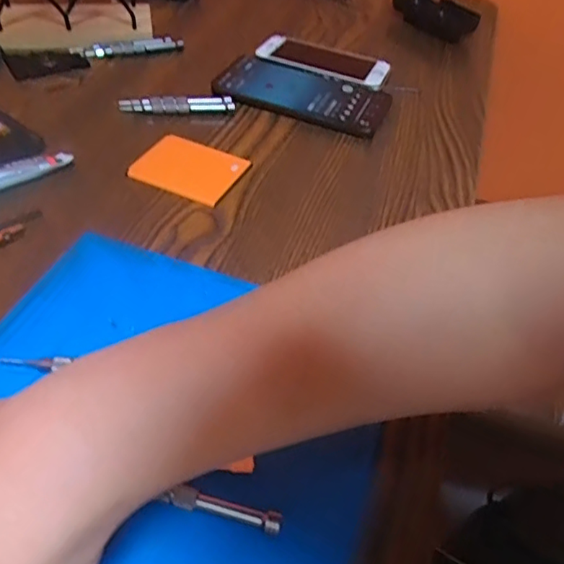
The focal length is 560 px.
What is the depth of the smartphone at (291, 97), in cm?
54.0
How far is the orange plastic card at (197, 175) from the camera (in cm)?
45.2
